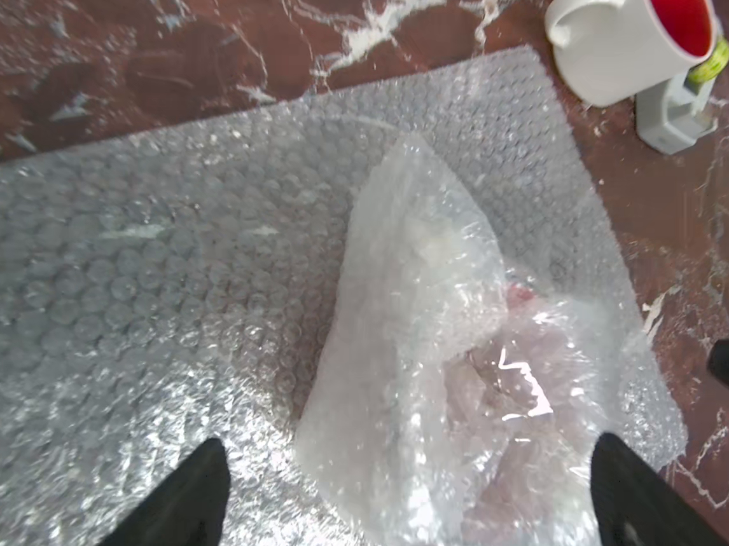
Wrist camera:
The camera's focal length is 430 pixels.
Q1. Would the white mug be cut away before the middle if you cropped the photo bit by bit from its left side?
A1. no

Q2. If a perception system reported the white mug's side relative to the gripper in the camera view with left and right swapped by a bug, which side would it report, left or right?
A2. left

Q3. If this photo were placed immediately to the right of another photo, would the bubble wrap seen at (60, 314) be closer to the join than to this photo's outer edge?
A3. yes

